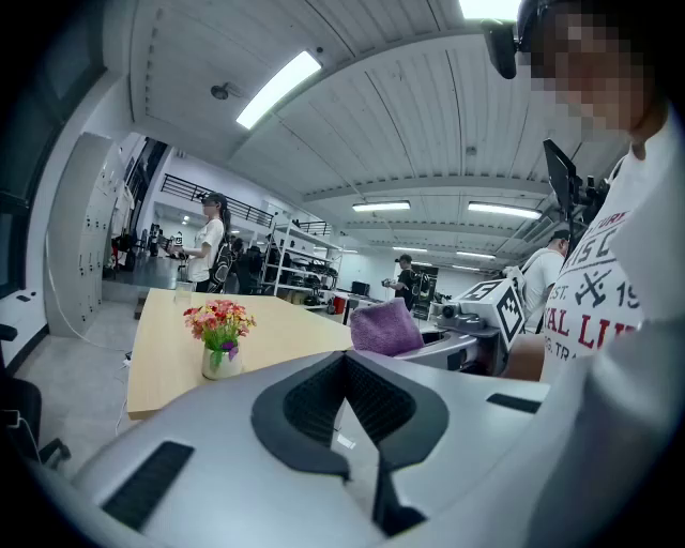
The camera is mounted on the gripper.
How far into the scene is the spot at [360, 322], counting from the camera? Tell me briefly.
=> The distance between the lens and the spot at [360, 322] is 17.4 centimetres.
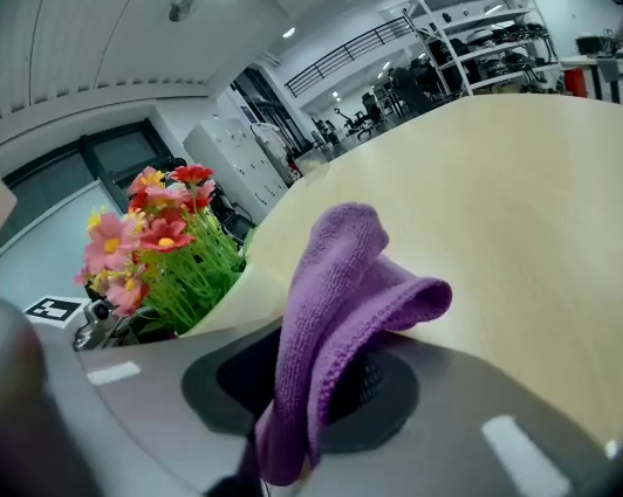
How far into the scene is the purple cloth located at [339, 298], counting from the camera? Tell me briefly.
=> The distance between the lens and the purple cloth located at [339, 298] is 7.7 centimetres.
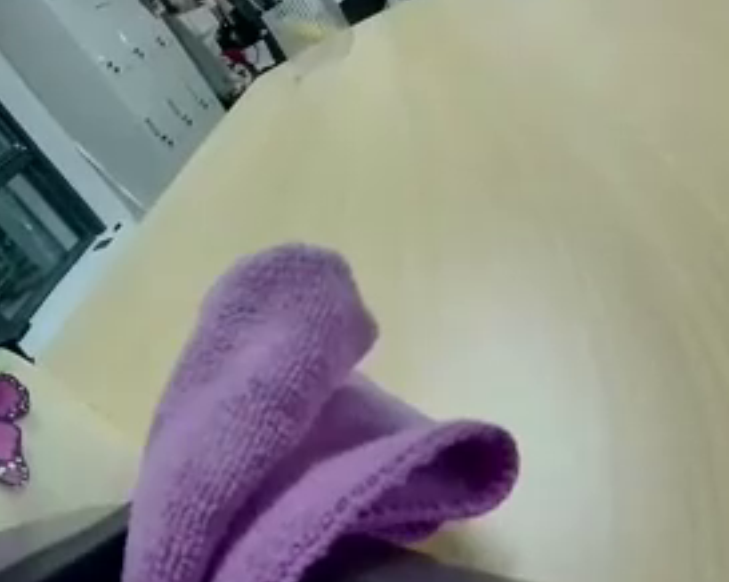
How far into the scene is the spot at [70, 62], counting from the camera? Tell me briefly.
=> The distance between the lens and the spot at [70, 62] is 144.6 centimetres.
